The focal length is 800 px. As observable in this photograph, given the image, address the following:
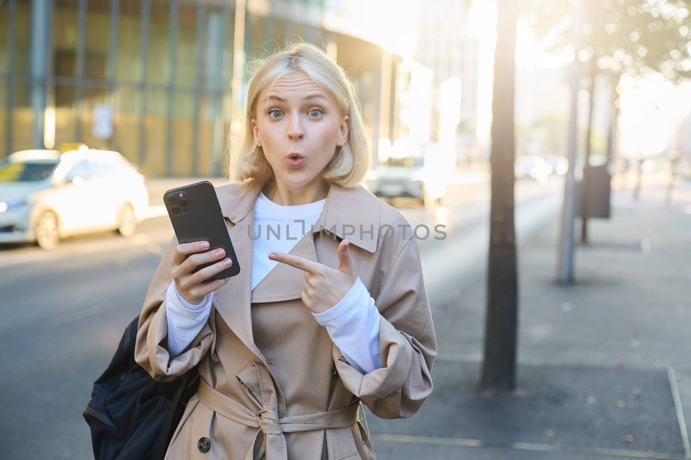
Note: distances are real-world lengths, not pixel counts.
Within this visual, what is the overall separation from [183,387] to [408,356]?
26.1 inches

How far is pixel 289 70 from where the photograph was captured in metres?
2.26

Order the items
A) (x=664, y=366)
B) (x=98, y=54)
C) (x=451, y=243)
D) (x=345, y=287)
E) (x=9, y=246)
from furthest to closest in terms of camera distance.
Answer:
(x=98, y=54) → (x=451, y=243) → (x=9, y=246) → (x=664, y=366) → (x=345, y=287)

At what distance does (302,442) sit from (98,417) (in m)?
0.62

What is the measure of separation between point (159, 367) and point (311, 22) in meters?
39.4

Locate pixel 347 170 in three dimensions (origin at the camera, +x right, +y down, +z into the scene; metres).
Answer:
(0.01, -0.17, 2.32)

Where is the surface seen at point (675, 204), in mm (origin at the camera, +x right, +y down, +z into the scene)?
(13958, -1086, 33750)

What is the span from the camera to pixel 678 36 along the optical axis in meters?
14.9

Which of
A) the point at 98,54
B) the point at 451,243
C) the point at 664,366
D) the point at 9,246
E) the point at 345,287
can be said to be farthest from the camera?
the point at 98,54

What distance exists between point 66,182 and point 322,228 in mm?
13215

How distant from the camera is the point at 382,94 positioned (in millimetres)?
51812

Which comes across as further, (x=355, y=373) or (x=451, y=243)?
(x=451, y=243)

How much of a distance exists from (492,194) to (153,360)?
14.6 ft

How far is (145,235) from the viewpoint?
15.9 metres

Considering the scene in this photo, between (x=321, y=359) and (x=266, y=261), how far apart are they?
1.06 feet

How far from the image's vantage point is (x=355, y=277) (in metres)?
2.05

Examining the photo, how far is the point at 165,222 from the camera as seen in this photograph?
1861 centimetres

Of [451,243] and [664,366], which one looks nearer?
[664,366]

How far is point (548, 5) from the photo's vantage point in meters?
15.4

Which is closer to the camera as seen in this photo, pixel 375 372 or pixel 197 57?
pixel 375 372

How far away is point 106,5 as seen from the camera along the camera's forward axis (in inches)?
1323

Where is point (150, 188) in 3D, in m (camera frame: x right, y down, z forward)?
(-7.36, -1.58, 30.22)

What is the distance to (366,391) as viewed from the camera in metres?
2.02
